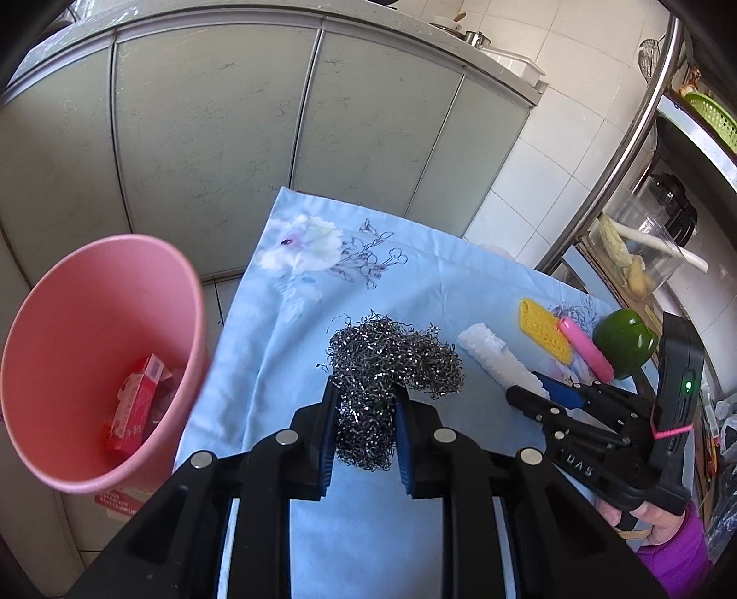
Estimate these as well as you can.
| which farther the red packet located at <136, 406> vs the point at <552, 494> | the red packet located at <136, 406> |
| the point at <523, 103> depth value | 63.6 centimeters |
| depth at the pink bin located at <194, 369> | 14.0 centimeters |
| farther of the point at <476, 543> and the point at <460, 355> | the point at <460, 355> |
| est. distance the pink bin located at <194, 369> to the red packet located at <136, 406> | 18.0 centimeters |
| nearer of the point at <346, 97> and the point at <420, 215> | the point at <346, 97> |
